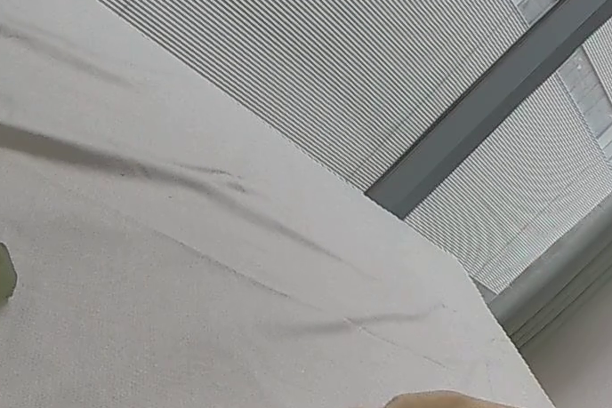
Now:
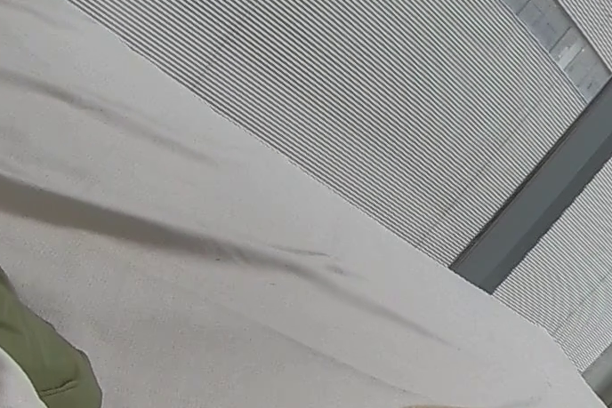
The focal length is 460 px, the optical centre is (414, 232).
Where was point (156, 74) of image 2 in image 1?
out of view
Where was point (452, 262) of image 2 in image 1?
[369, 186]
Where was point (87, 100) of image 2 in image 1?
[13, 29]
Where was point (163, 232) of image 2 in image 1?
[75, 150]
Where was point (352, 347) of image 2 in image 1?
[238, 253]
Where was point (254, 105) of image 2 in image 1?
[180, 26]
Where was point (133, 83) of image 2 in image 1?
[59, 8]
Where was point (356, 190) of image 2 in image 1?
[277, 113]
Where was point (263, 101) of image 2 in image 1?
[189, 23]
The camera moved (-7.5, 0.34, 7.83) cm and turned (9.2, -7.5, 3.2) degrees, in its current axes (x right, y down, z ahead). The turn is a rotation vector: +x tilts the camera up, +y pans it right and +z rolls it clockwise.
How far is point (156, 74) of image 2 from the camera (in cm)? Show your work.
Same point in image 1: out of view, so can't triangulate
Estimated depth ≈ 78.8 cm
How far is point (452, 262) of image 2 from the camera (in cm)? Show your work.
Same point in image 1: (369, 186)
Lens distortion: small
Corrected for the turn = (369, 186) rotated by (-9.2, 7.5, -3.2) degrees = (429, 261)
Disparity in x = 429 − 452 = -23 px
Pixels from centre = 429 − 414 = 15 px
Depth = (focal length × move right − pixels from centre × move ahead) / disparity = (460 × (-7.5) − 15 × 7.83) / (-23) = (-3450 − 117.45) / (-23) = -3567.45 / (-23) = 155.1 cm
